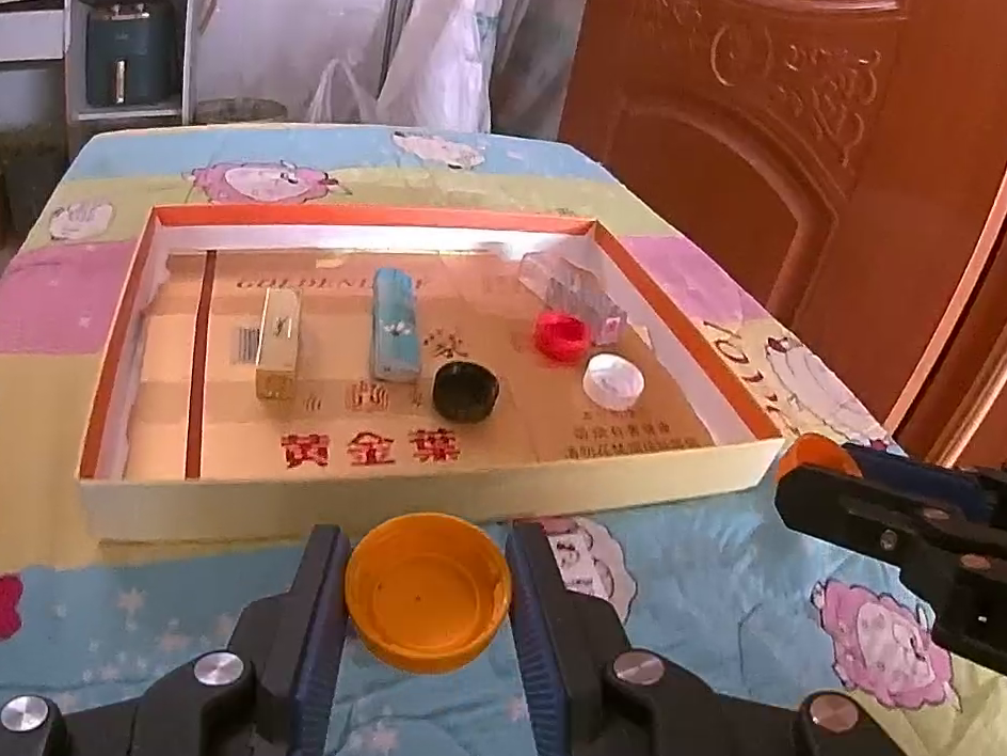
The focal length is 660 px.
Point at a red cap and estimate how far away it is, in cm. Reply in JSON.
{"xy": [561, 339], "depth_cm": 34.0}
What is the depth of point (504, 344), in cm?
34.8
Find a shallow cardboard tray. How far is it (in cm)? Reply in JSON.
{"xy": [225, 509], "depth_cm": 21.7}
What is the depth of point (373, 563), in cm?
11.8
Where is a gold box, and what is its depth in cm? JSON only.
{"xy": [278, 344], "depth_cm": 29.1}
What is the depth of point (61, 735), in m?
0.063
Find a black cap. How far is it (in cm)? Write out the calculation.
Location: (465, 392)
Opposite edges: (431, 392), (499, 392)
Size in pixels = 499 - 431 = 68 px
True size ≈ 3.2 cm
Distance from the camera = focal length · true size / size in pixels = 660 · 3.2 / 68 = 31.1 cm
